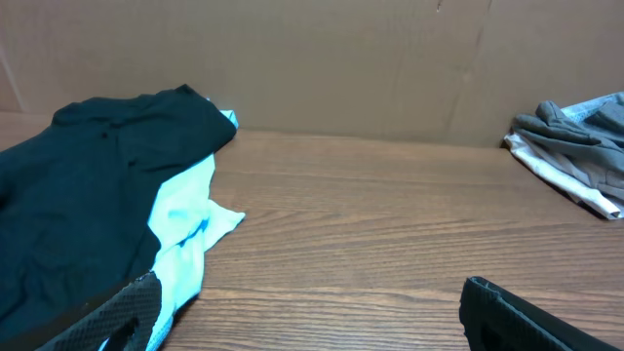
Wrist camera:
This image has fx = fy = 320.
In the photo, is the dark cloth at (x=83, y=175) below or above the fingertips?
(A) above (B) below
A
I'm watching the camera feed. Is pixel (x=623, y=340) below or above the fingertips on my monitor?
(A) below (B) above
A
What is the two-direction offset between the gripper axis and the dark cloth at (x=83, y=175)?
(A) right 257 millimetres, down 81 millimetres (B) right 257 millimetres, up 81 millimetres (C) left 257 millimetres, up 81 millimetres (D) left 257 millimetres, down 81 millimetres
D
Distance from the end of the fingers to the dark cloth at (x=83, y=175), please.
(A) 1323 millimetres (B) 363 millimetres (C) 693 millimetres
B
